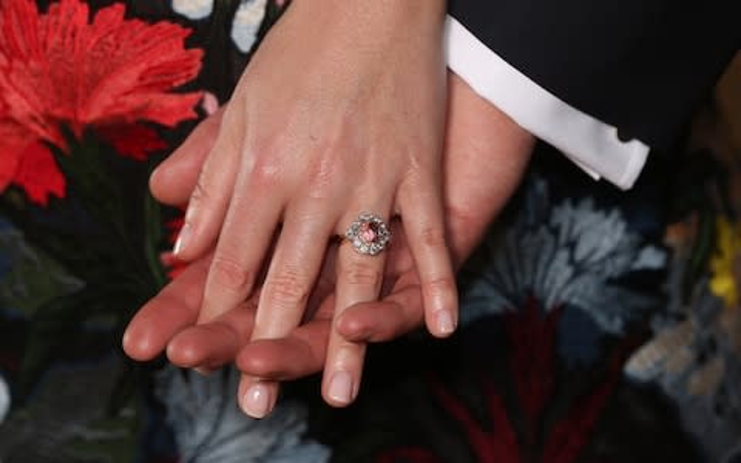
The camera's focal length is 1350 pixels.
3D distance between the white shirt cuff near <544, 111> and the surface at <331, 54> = 8.5 cm.
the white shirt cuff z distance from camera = 51.0 cm.
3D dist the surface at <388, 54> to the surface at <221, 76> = 6.8 cm.
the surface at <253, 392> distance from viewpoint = 45.2 cm.
